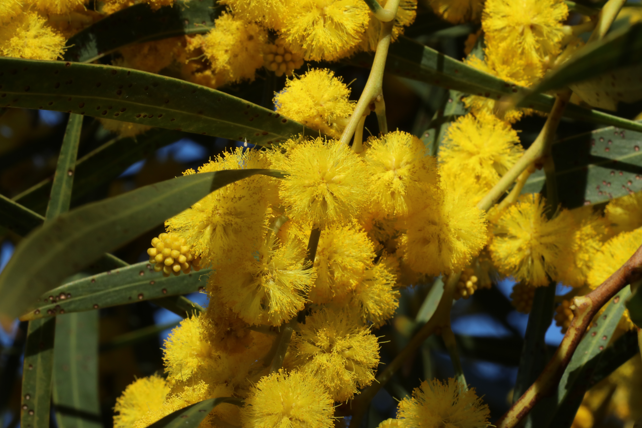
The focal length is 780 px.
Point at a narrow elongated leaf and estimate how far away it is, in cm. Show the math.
Position in the image: (115, 290)
Edges: (20, 317), (210, 272)
Size in the image = √((210 - 20)² + (317 - 272)²) = 195 px
Real size ≈ 2.7 cm
Depth = focal length · real size / size in the image = 780 · 2.7 / 195 = 10.8 cm
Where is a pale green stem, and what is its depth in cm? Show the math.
Position in the image: (370, 83)
Edges: (346, 144), (391, 0)
Size in the image = √((391 - 346)² + (144 - 0)²) = 151 px
Real size ≈ 1.8 cm
Depth = focal length · real size / size in the image = 780 · 1.8 / 151 = 9.3 cm
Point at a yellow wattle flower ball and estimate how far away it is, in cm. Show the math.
Position in the image: (228, 210)
Edges: (198, 255), (264, 155)
Size in the image = √((264 - 198)² + (255 - 155)²) = 120 px
Real size ≈ 1.3 cm
Depth = focal length · real size / size in the image = 780 · 1.3 / 120 = 8.4 cm
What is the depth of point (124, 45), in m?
0.110
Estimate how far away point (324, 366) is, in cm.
8.9
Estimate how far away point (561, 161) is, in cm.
11.8
